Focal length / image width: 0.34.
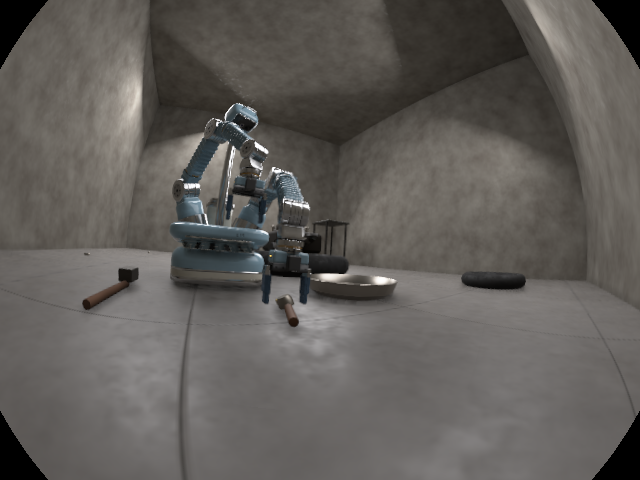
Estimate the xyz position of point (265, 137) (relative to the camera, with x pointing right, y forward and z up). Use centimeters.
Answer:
(-119.6, 433.8, 225.0)

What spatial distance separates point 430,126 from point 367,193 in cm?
183.9

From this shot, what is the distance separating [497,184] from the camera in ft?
6.678

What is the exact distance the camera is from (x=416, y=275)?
7.472 ft

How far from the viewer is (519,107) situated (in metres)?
1.589

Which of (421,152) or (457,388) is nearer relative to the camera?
(457,388)

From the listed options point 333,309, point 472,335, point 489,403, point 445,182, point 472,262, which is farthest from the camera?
point 445,182

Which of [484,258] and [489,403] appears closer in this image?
[489,403]

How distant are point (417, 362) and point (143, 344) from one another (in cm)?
47.2

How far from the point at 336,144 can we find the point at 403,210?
2841 mm

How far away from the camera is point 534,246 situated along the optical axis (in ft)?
5.238

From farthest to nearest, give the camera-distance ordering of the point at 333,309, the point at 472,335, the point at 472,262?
the point at 472,262
the point at 333,309
the point at 472,335

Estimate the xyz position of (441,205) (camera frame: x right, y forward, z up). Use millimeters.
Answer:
(1758, 2802, 499)

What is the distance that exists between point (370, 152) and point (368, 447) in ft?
15.454

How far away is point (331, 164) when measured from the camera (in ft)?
16.983

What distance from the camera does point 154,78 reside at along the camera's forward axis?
2.293 meters

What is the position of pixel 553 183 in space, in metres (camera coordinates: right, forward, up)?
(2.595, 1.361, 0.628)

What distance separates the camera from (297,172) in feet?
15.465

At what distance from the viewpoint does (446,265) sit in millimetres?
2664

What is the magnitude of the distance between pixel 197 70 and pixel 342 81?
8.050 feet

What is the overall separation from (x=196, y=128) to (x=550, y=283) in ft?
19.102

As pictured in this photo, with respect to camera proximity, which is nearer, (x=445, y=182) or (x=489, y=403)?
(x=489, y=403)

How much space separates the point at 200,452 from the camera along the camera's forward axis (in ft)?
0.332
